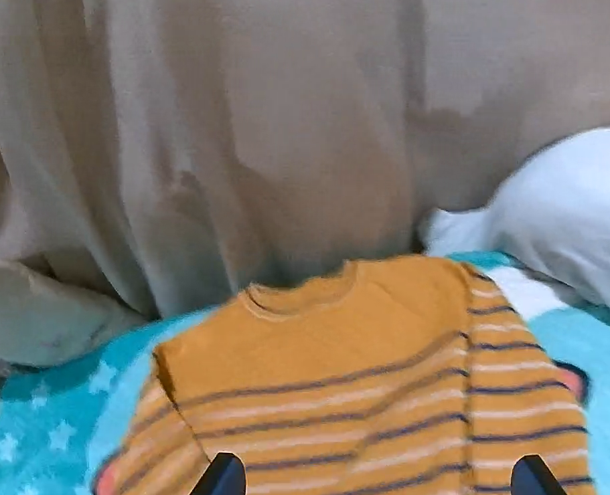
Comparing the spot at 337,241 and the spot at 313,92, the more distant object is the spot at 337,241.
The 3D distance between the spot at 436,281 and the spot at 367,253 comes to 110 mm.
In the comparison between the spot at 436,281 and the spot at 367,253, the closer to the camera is the spot at 436,281.
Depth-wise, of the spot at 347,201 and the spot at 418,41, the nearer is the spot at 418,41.
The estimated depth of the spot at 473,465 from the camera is 261 mm.
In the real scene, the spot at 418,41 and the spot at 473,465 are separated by 359 mm, point to point.
